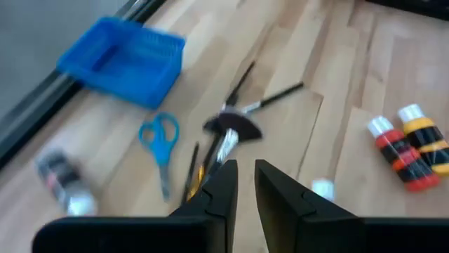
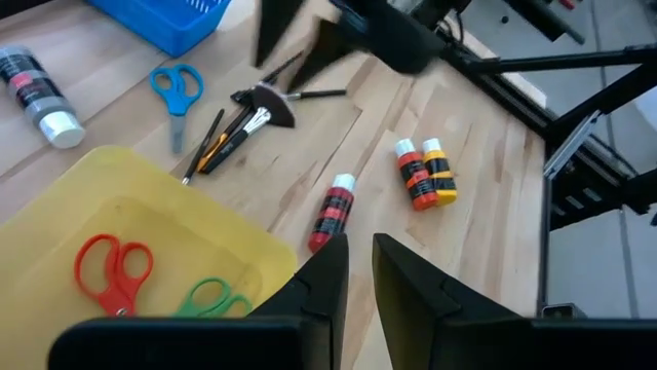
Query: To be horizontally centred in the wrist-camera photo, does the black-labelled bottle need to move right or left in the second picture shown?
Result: right
